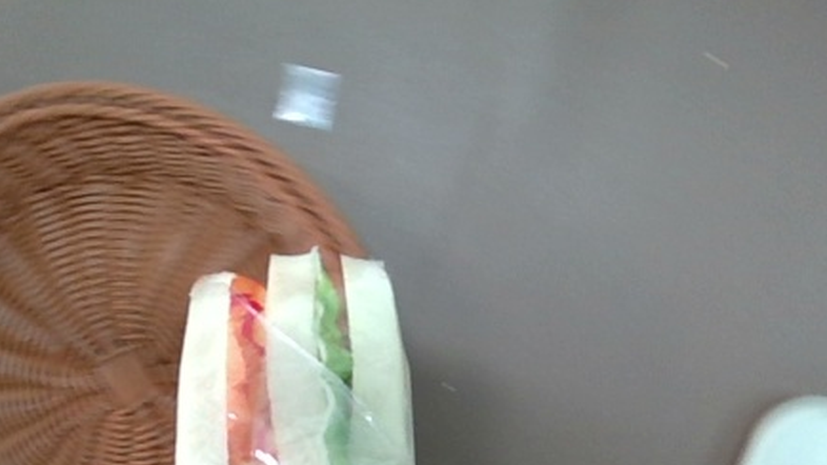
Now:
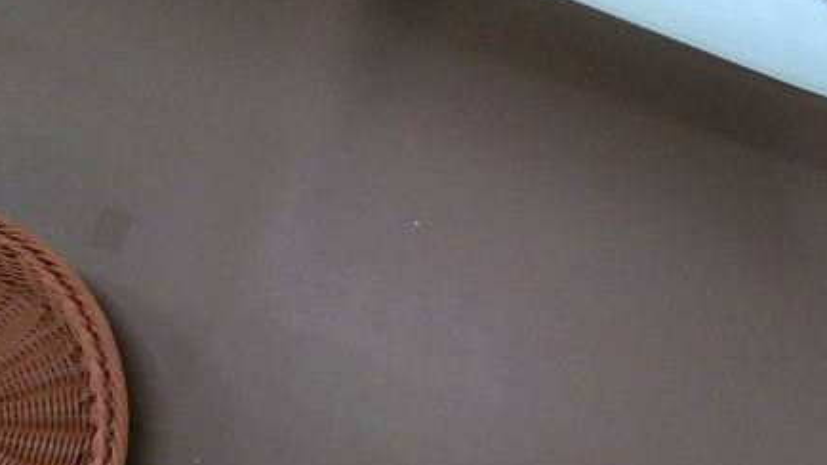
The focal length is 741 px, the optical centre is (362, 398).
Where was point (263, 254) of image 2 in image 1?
[514, 116]
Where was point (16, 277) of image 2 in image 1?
[203, 178]
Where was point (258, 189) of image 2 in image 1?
[501, 24]
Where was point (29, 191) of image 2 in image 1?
[190, 51]
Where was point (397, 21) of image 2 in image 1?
out of view
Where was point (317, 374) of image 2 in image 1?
[590, 271]
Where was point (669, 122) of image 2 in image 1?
out of view
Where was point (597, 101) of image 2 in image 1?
out of view
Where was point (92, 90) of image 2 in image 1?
out of view
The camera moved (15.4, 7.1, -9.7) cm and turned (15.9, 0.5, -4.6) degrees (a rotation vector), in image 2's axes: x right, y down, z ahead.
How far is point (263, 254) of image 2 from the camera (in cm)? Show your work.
Match in image 1: (514, 116)
Lens distortion: small
With the camera's turn undone = (514, 116) rotated by (-15.9, -0.5, 4.6) degrees = (511, 346)
Shift in x = 511 − 263 = 248 px
Pixels from centre = 511 − 362 = 149 px
Depth = (focal length × move right − pixels from centre × move ahead) ÷ shift = (741 × 15.4 − 149 × (-9.7)) ÷ 248 = (11411.4 − (-1445.3)) ÷ 248 = 12856.7 ÷ 248 = 51.8 cm
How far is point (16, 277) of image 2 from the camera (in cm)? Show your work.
Match in image 1: (203, 178)
Lens distortion: small
With the camera's turn undone = (203, 178) rotated by (-15.9, -0.5, 4.6) degrees = (213, 378)
Shift in x = 213 − 16 = 197 px
Pixels from centre = 213 − 362 = -149 px
Depth = (focal length × move right − pixels from centre × move ahead) ÷ shift = (741 × 15.4 − (-149) × (-9.7)) ÷ 197 = (11411.4 − 1445.3) ÷ 197 = 9966.1 ÷ 197 = 50.6 cm
